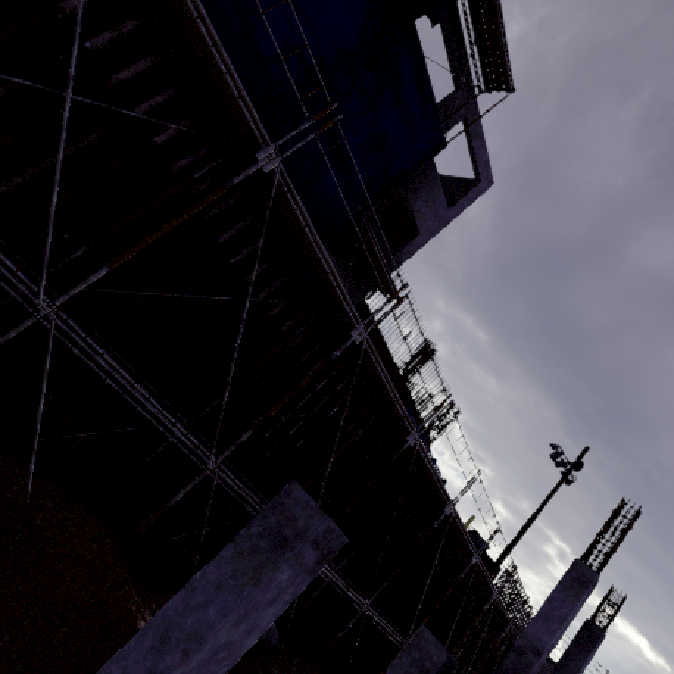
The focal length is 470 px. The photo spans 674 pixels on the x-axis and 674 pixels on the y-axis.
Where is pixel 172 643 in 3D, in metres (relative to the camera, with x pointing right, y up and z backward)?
(-1.43, -2.71, -4.29)

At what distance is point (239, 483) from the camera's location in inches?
371

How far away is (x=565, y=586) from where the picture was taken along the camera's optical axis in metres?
11.8

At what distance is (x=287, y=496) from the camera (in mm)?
4896

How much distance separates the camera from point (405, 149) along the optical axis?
15077 millimetres

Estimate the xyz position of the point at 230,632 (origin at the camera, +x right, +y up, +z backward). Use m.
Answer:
(-0.94, -2.66, -4.35)

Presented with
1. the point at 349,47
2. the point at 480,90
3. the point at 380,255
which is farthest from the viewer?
the point at 480,90

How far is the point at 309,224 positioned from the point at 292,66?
245 inches

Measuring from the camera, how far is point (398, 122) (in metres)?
14.6

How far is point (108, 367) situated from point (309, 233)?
12.8 feet

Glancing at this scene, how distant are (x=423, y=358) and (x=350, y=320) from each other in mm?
12221

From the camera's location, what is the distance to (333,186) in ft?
45.9

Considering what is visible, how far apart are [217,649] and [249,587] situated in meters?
0.59

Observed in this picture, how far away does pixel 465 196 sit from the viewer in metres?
20.0

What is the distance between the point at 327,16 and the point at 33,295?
34.0 ft

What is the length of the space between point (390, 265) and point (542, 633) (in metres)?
12.9

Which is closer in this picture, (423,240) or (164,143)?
(164,143)

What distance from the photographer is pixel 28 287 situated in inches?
252

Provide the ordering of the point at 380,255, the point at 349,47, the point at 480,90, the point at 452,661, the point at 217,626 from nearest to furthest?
the point at 217,626
the point at 452,661
the point at 349,47
the point at 380,255
the point at 480,90

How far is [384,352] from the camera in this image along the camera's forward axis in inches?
804

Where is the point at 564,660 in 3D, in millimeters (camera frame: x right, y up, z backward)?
(7294, -10285, -14734)

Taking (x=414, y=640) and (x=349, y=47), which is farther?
(x=349, y=47)

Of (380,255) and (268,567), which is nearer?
(268,567)
